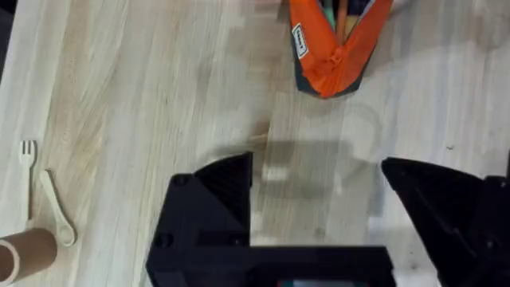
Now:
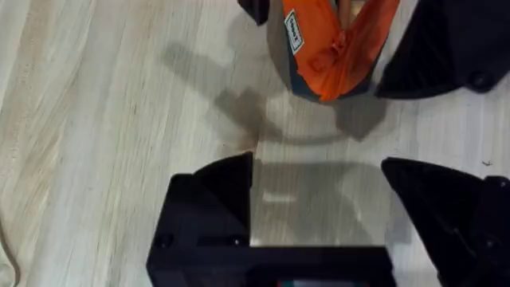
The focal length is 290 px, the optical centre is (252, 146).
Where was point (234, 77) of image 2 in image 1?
[249, 75]
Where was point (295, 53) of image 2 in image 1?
[300, 58]
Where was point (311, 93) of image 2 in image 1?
[313, 91]
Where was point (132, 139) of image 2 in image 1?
[165, 126]
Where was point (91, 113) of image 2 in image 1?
[129, 103]
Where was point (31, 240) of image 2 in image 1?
[84, 207]
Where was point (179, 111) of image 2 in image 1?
[203, 102]
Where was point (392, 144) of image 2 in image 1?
[376, 132]
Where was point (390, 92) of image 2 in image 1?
moved
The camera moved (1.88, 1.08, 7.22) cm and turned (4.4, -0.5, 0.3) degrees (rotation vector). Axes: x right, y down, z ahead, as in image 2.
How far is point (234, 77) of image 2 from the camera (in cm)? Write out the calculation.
In image 1: (249, 75)
Lens distortion: small
Corrected for the turn = (249, 75) rotated by (-4.4, 0.5, -0.3) degrees = (251, 98)
Shift in y = 98 − 77 = 21 px
Pixels from centre = 98 − 146 = -48 px
Depth = (focal length × move down − pixels from centre × move ahead) ÷ shift = (290 × 1.08 − (-48) × 7.22) ÷ 21 = (313.2 − (-346.56)) ÷ 21 = 659.76 ÷ 21 = 31.4 cm
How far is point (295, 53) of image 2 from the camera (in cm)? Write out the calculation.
In image 1: (300, 58)
Lens distortion: small
Corrected for the turn = (300, 58) rotated by (-4.4, 0.5, -0.3) degrees = (301, 81)
Shift in y = 81 − 53 = 28 px
Pixels from centre = 81 − 146 = -65 px
Depth = (focal length × move down − pixels from centre × move ahead) ÷ shift = (290 × 1.08 − (-65) × 7.22) ÷ 28 = (313.2 − (-469.3)) ÷ 28 = 782.5 ÷ 28 = 27.9 cm
